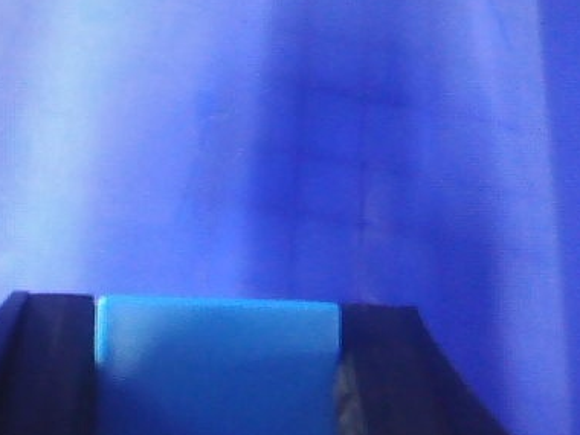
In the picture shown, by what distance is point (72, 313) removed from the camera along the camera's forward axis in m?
0.10

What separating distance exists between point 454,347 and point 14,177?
19.1cm

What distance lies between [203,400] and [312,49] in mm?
275

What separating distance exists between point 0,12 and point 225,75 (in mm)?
101

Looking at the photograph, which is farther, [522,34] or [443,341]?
[522,34]

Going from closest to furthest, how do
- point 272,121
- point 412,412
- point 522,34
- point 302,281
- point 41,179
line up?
point 412,412 < point 41,179 < point 302,281 < point 272,121 < point 522,34

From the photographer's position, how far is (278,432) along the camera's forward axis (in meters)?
0.10

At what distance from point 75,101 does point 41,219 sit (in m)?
0.06

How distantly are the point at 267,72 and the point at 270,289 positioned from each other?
0.10 meters

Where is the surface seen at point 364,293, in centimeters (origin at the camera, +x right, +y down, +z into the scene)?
(3.0, 3.1, 31.9)

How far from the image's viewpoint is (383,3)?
0.38 m

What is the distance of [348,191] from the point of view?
33.4 centimetres

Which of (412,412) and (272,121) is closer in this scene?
(412,412)

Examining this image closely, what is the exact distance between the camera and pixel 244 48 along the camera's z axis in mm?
343

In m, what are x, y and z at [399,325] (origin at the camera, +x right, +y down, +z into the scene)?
(0.015, 0.015, 0.107)

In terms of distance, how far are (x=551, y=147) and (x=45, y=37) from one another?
9.35 inches

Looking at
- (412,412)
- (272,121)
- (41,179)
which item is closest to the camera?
(412,412)

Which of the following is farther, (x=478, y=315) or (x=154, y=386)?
(x=478, y=315)

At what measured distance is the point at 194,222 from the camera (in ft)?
1.01

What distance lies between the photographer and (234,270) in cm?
30.5

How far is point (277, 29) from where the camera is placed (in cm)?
35.3

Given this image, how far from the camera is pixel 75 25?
1.050ft

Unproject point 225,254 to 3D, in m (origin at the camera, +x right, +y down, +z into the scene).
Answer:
(-0.026, 0.015, 0.306)
